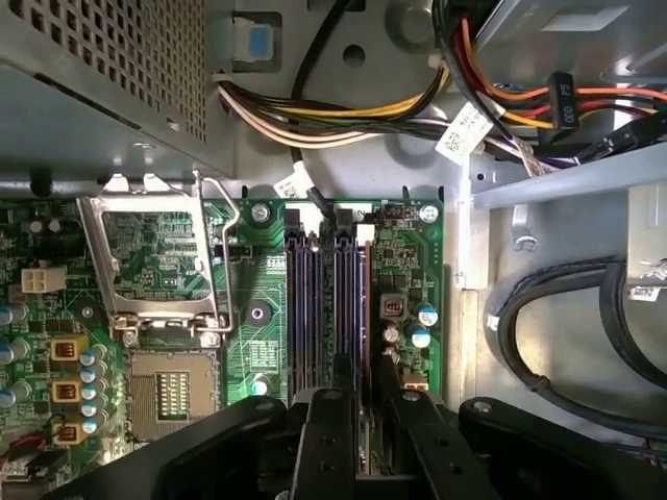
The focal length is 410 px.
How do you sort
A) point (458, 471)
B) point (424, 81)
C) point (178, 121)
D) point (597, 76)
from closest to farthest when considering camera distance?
point (458, 471)
point (178, 121)
point (597, 76)
point (424, 81)

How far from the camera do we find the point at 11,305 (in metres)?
0.174

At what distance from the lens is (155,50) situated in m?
0.105

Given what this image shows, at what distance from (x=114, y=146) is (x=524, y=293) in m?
0.171

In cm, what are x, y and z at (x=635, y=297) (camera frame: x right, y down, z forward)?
(13.0, 1.8, 17.7)

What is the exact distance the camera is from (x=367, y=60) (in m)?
0.183

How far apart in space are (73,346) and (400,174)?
161 millimetres

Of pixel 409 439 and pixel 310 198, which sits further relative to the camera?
pixel 310 198

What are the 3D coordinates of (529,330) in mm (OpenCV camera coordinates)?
(94, 37, 197)

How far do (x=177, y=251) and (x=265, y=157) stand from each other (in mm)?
56

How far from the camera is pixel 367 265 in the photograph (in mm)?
163

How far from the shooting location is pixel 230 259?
0.173 m

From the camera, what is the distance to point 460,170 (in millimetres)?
185

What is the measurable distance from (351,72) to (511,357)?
14.9cm

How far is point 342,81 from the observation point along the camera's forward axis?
18.3 cm

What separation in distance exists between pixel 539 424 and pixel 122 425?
0.557ft

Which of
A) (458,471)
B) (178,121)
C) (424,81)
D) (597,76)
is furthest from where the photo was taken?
(424,81)

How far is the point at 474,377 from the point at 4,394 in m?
0.208

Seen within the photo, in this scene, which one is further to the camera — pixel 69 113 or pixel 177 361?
pixel 177 361

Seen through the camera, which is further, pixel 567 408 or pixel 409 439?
pixel 567 408

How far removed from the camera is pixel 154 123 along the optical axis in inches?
4.06

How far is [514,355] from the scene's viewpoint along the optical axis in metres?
0.190

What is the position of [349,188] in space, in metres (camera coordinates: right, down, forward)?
(0.007, -0.030, 0.185)
